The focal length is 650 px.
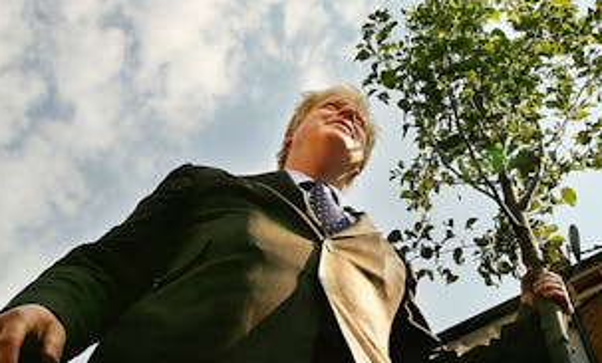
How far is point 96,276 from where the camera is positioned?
2378 mm

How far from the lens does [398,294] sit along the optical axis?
2.82 meters

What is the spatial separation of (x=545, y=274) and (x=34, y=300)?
211cm

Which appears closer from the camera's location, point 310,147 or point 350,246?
point 350,246

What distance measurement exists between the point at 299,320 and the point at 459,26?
4675 millimetres

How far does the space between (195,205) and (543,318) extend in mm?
1589

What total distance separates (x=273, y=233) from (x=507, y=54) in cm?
426

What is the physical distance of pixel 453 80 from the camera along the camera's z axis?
6.02 meters

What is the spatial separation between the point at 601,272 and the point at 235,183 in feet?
29.5

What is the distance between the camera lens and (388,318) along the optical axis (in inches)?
105

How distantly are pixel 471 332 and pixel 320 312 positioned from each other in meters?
10.2

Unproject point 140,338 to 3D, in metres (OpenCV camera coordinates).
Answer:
(-0.42, 0.42, 1.94)

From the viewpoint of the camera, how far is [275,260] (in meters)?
2.31

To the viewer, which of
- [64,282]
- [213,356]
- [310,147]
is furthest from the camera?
[310,147]

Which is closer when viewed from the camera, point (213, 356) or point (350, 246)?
point (213, 356)

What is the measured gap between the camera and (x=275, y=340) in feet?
6.48

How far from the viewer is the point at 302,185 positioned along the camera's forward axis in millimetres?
3283

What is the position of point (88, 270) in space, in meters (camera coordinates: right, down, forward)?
(-0.68, 0.29, 2.38)

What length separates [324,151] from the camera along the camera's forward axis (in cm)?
362

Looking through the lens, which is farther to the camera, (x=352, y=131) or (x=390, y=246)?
(x=352, y=131)

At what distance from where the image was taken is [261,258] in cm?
229

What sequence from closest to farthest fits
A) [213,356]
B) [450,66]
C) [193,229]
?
[213,356]
[193,229]
[450,66]

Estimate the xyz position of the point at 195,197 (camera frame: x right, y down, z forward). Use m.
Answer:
(-0.40, 0.05, 2.76)
